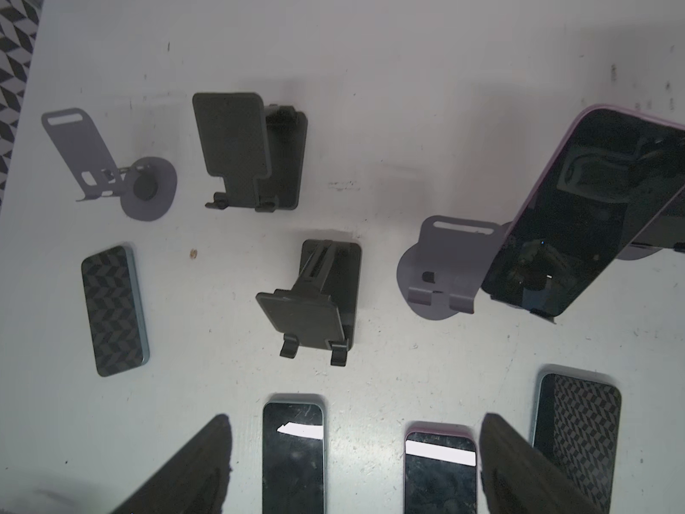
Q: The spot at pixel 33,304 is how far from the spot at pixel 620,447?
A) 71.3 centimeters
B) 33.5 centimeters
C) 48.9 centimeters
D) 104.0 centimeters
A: A) 71.3 centimeters
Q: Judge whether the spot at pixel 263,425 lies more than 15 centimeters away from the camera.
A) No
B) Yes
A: B) Yes
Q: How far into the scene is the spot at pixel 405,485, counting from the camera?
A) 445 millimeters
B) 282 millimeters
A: B) 282 millimeters
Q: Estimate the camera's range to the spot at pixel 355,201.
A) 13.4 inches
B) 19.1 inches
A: A) 13.4 inches
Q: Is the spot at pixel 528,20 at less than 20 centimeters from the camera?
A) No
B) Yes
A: A) No
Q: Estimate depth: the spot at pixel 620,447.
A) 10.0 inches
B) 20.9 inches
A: A) 10.0 inches
